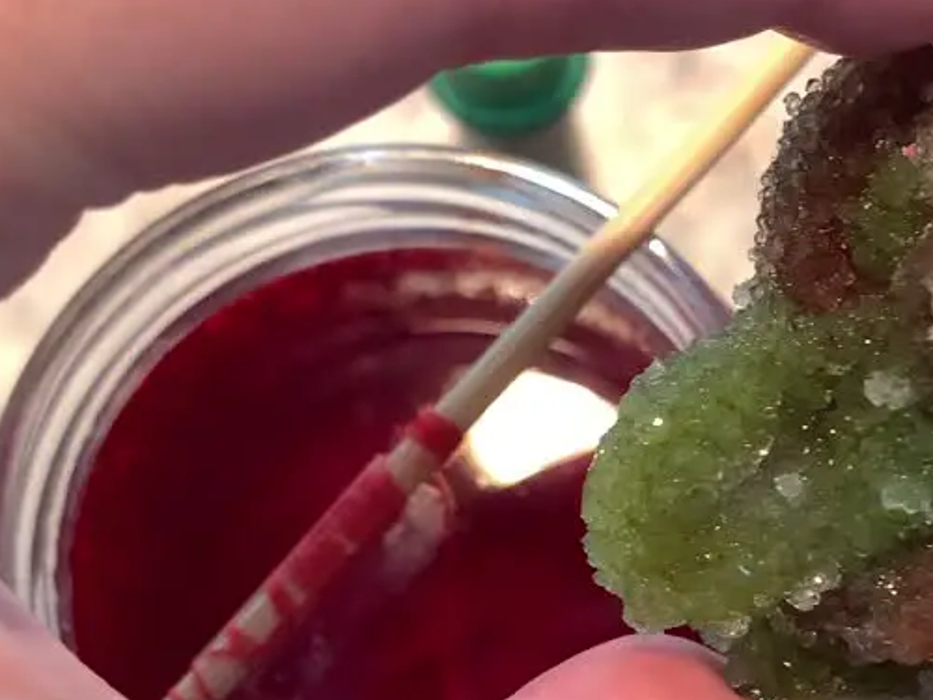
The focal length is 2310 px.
How far is the wooden stick seen at (459, 411) from me, looking through this camera (millimetres)?
Answer: 222 millimetres.
How far into the scene is the jar with red liquid seen at (306, 406), counting from the camera (millimetres)?
Answer: 248 millimetres.
What's the camera's distance to the green bottle cap seen at (512, 94) (millimetres)?
Answer: 267 millimetres.
What's the camera's distance to point (245, 467) (millimetres)?
Answer: 245 millimetres.
please estimate depth for point (284, 469)
Give it in millimetres.
Answer: 246 millimetres.
How much distance separates the camera from point (107, 626) (millimetres)?
Answer: 235 millimetres.
Estimate the true distance between the jar with red liquid seen at (306, 406) and the wooden stick seen at (459, 411). Give it in millimetres.
Answer: 32 millimetres.
